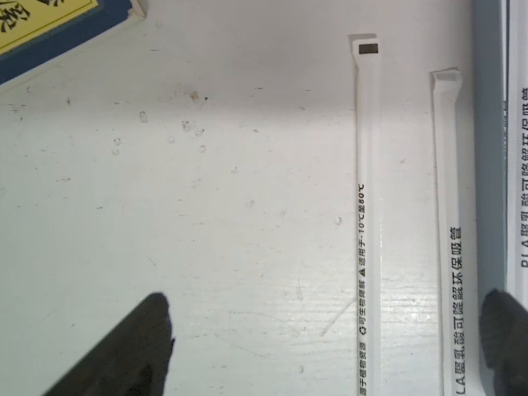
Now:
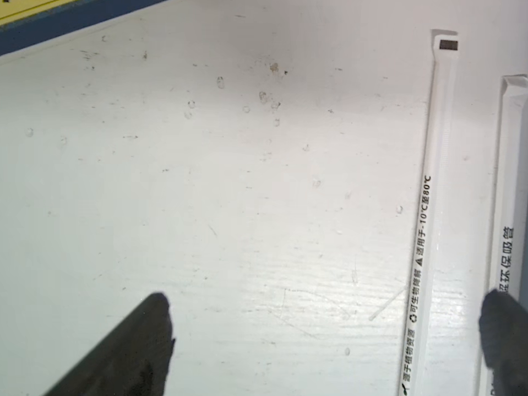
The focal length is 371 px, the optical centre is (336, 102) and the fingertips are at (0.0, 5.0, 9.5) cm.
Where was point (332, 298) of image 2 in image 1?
[279, 317]
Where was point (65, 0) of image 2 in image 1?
out of view
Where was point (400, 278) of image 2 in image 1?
[347, 290]
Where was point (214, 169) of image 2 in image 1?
[147, 201]
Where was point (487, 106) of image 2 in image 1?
[418, 105]
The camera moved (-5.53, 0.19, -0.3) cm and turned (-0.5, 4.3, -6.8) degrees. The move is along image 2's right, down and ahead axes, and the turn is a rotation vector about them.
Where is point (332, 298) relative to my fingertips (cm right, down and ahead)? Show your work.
Same point in image 1: (279, 317)
Lens distortion: small
Without the rotation = (279, 317) rotated by (0.5, -4.3, 6.8) degrees = (225, 306)
Disparity in x = 225 − 332 = -107 px
Pixels from centre = 225 − 336 = -111 px
Depth = (focal length × move right − pixels from centre × move ahead) ÷ disparity = (371 × (-5.53) − (-111) × (-0.3)) ÷ (-107) = (-2051.63 − 33.3) ÷ (-107) = -2084.93 ÷ (-107) = 19.5 cm
Right of the camera ≈ -0.2 cm
Down from the camera ≈ 9.6 cm
Offset = (right, down, depth) − fingertips = (-0.2, 9.6, 19.5) − (0.0, 5.0, 9.5) = (-0.2, 4.6, 10.0) cm
Is that point where the fingertips would close? no
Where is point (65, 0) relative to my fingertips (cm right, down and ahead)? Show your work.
Same point in image 1: out of view, so can't triangulate
Depth ≈ 16.2 cm
Right of the camera ≈ -11.9 cm
Down from the camera ≈ -4.2 cm
Offset = (right, down, depth) − fingertips = (-11.9, -4.2, 16.2) − (0.0, 5.0, 9.5) = (-11.9, -9.2, 6.7) cm
Is that point where the fingertips would close? no
